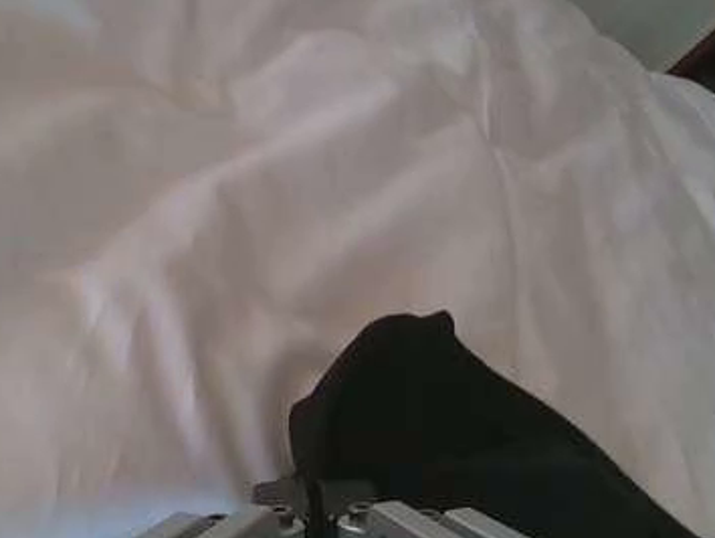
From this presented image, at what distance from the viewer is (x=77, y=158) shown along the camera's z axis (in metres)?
0.271

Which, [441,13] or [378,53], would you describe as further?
[441,13]

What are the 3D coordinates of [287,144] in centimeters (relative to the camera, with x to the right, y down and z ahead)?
(-3.3, -5.8, 37.4)

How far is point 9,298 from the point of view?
20.6cm

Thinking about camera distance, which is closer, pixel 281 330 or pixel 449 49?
pixel 281 330

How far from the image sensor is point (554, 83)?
32.05 inches

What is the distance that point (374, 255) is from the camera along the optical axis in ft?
1.174

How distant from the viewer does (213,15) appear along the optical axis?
42.7 centimetres

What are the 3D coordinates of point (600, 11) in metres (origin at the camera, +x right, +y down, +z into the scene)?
(0.947, -1.011, 3.318)

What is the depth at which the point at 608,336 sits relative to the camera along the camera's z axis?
1.557 ft

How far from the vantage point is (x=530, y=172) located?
0.571 metres

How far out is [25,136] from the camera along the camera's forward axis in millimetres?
258

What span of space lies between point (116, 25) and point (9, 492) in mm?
252

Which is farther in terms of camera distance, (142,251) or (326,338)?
(326,338)

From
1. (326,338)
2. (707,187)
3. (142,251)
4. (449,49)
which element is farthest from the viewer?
(707,187)

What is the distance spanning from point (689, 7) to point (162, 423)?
3.580 m

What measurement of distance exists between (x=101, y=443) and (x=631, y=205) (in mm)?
592

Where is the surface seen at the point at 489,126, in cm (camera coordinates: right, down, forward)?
(9.0, -9.8, 57.3)

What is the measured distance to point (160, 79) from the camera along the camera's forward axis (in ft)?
1.196

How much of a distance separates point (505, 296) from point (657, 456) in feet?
0.367

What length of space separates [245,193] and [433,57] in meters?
0.304

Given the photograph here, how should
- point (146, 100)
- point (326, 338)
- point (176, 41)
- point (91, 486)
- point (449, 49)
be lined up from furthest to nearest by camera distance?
1. point (449, 49)
2. point (176, 41)
3. point (146, 100)
4. point (326, 338)
5. point (91, 486)

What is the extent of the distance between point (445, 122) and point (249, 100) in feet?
0.509
